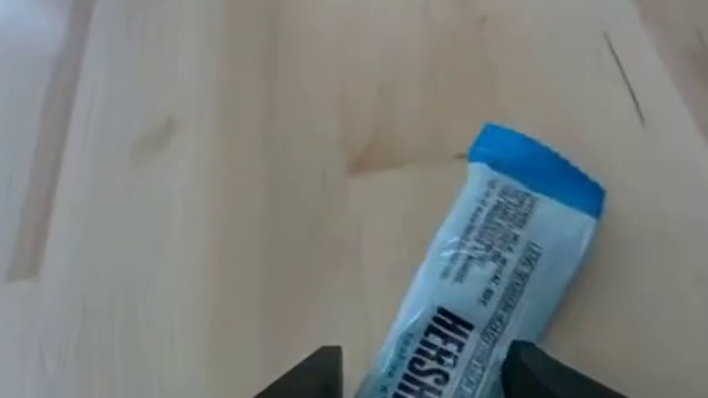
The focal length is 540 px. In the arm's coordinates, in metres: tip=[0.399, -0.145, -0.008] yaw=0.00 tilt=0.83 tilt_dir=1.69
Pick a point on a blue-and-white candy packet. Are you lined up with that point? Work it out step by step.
Blue-and-white candy packet: pixel (482, 332)
Spot straight below the gripper: (428, 370)
Error right in the image ≈ 0.010 m
Error up in the image ≈ 0.003 m
Image right, in the arm's axes = (cos(yaw), sin(yaw)) = (cos(0.00), sin(0.00)) = (1.000, 0.000)
Image up, in the arm's axes = (-sin(yaw), cos(yaw)) = (0.000, 1.000)
Move = error right × image right + error up × image up = 0.010 × (1.000, 0.000) + 0.003 × (0.000, 1.000) = (0.010, 0.003) m
New position = tip + move = (0.399, -0.145) + (0.010, 0.003) = (0.409, -0.142) m
Distance to move = √(0.010² + 0.003²) = 0.010 m
Lined up (within 0.02 m)? 0.010 < 0.02, so yes
